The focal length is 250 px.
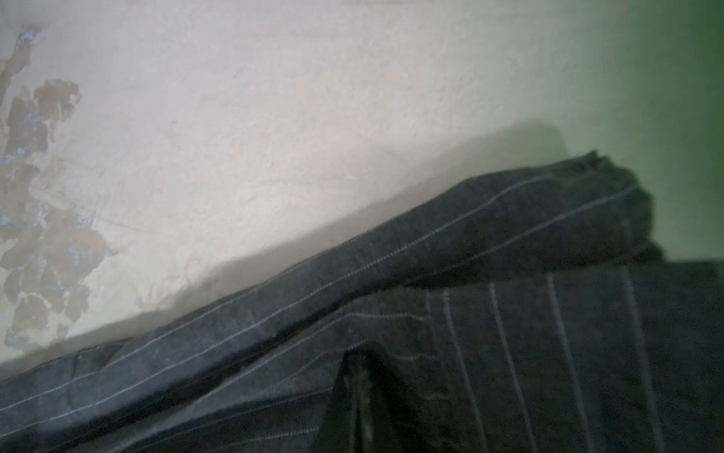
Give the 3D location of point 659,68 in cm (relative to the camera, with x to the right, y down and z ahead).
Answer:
(10.0, -4.8, 8.4)

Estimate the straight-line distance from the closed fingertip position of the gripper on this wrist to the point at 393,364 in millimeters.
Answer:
21

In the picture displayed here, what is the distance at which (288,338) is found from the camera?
0.326ft

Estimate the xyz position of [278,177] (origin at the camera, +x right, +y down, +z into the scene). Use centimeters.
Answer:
(-3.5, -1.9, 11.3)

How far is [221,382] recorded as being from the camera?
0.107 meters

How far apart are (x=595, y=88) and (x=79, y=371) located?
24.1 centimetres

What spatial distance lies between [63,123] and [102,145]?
3.4cm

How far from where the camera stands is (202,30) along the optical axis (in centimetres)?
12.6

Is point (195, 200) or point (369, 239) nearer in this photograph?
point (369, 239)

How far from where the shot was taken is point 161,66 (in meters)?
0.130

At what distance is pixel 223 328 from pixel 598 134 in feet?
0.508

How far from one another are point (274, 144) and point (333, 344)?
8.2 cm

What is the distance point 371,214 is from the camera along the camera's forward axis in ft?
0.338

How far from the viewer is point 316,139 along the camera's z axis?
0.110m

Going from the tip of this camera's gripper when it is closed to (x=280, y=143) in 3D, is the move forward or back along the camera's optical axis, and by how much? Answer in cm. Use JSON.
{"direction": "forward", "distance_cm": 1.9}

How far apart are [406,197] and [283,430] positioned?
95 millimetres

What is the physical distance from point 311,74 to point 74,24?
154mm

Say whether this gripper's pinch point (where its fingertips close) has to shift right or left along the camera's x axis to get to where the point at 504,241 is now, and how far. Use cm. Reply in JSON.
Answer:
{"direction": "right", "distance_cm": 4.9}

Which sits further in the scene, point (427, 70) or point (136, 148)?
point (136, 148)

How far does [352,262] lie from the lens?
0.312ft

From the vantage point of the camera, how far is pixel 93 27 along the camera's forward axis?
14.3cm

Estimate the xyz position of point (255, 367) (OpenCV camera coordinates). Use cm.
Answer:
(-3.9, 5.2, 9.8)

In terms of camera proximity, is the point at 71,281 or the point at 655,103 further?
the point at 71,281

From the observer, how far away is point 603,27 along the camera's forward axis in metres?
0.088

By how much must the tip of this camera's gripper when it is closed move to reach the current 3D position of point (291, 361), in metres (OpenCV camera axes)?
(-0.024, -0.002, 0.000)
